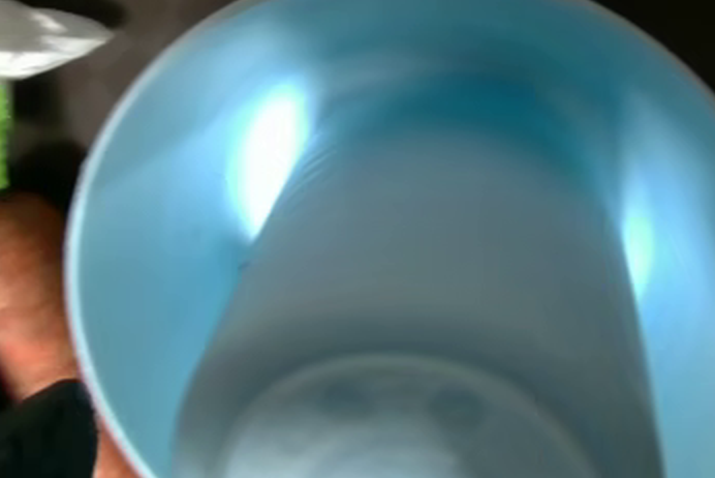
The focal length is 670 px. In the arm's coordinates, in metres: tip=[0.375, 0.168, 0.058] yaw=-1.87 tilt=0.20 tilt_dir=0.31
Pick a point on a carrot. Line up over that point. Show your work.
Carrot: at (1, 247)
Going straight down, the gripper lands at: (395, 435)
Offset right in the picture: about -0.091 m
Offset up in the picture: about 0.009 m
Picture right, in the arm's axes = (cos(yaw), sin(yaw)) = (cos(-1.87), sin(-1.87)) = (-0.295, -0.956)
Picture up, in the arm's axes = (-sin(yaw), cos(yaw)) = (0.956, -0.295)
Move = offset right * picture right + offset up * picture up = -0.091 * (-0.295, -0.956) + 0.009 * (0.956, -0.295) = (0.035, 0.084) m
New position = tip + move = (0.375, 0.168) + (0.035, 0.084) = (0.410, 0.252) m
Distance to move = sqrt(0.035^2 + 0.084^2) = 0.091 m
Lined up before the move (within 0.02 m)? 0.091 >= 0.02, so no
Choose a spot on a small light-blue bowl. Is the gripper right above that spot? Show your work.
Small light-blue bowl: at (193, 154)
Going straight down, the gripper lands at: (395, 435)
Offset right in the picture: about -0.038 m
Offset up in the picture: about 0.034 m
Picture right, in the arm's axes = (cos(yaw), sin(yaw)) = (cos(-1.87), sin(-1.87)) = (-0.295, -0.956)
Picture up, in the arm's axes = (-sin(yaw), cos(yaw)) = (0.956, -0.295)
Move = offset right * picture right + offset up * picture up = -0.038 * (-0.295, -0.956) + 0.034 * (0.956, -0.295) = (0.044, 0.026) m
New position = tip + move = (0.375, 0.168) + (0.044, 0.026) = (0.419, 0.194) m
Distance to move = sqrt(0.044^2 + 0.026^2) = 0.051 m
Lined up (within 0.02 m)? 0.051 >= 0.02, so no
